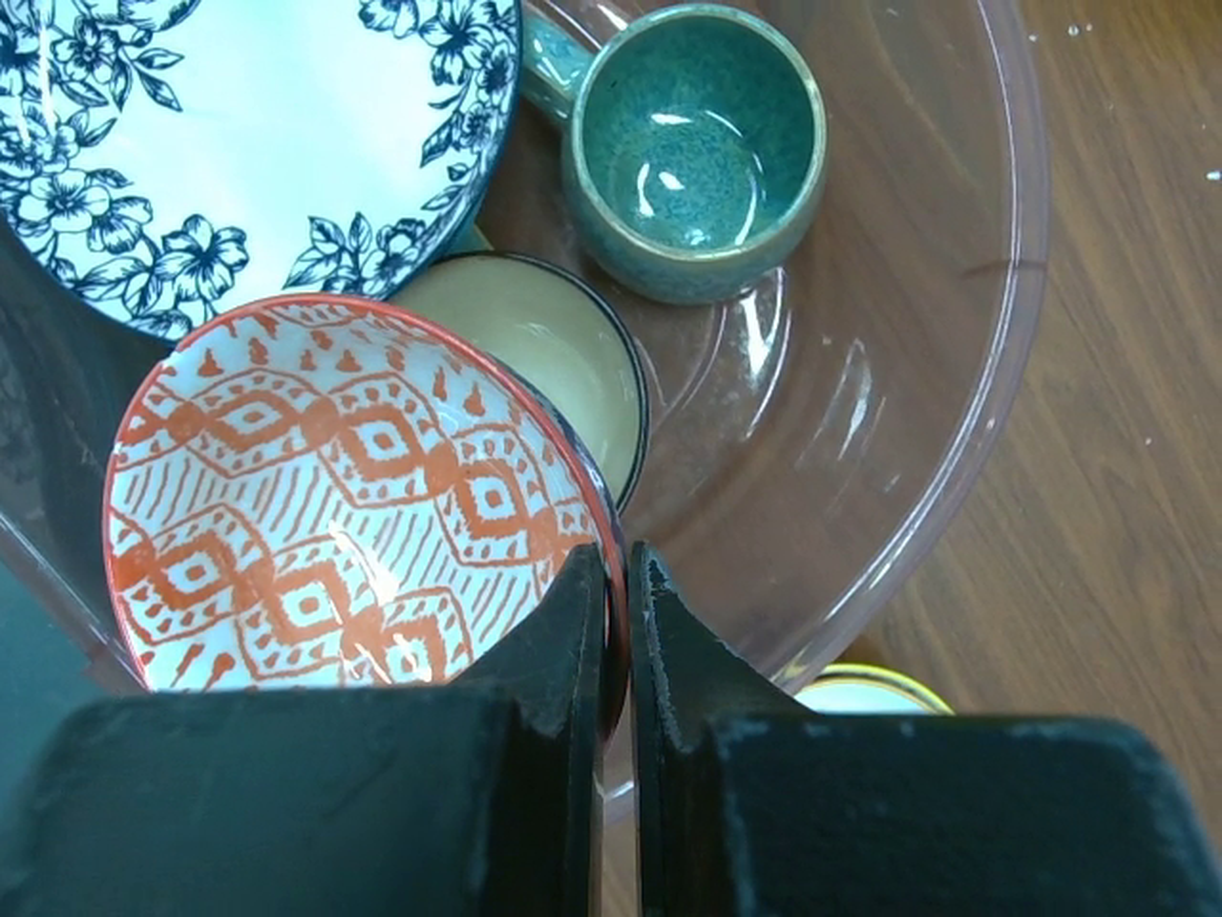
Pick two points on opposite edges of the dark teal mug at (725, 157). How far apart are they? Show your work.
True size ≈ 9.4 cm
Edge pixels: (565, 137), (824, 170)
Size in pixels = √((824 - 565)² + (170 - 137)²) = 261 px
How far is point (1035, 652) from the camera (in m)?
0.378
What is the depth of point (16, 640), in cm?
38.1
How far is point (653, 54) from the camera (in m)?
0.283
